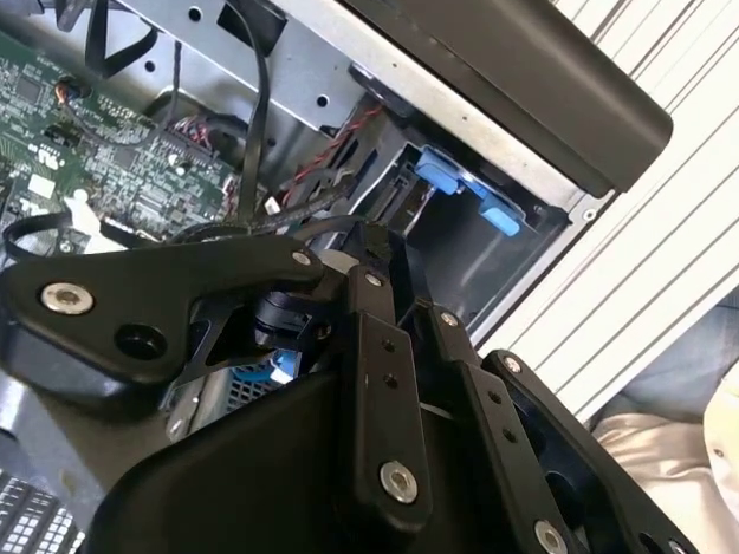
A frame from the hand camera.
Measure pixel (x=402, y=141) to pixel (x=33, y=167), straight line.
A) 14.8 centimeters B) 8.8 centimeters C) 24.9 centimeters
C
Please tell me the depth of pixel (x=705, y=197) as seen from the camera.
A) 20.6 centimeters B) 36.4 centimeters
B
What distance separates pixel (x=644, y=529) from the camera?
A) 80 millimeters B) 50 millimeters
A
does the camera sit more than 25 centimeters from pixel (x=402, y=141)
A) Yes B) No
B
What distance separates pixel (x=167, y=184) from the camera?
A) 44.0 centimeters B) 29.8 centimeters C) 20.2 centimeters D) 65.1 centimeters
B
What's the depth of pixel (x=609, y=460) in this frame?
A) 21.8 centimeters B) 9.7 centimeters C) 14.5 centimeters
B
